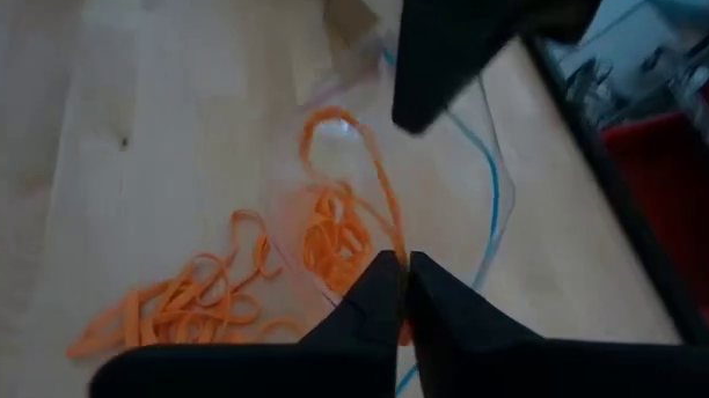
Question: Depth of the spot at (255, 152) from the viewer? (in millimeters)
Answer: 306

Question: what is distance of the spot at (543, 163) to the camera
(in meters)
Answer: 0.418

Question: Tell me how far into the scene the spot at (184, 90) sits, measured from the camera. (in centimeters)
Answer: 31.4

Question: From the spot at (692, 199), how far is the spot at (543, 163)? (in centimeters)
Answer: 101.3

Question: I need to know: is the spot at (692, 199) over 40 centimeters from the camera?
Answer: yes

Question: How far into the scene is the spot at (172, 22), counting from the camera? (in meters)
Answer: 0.345

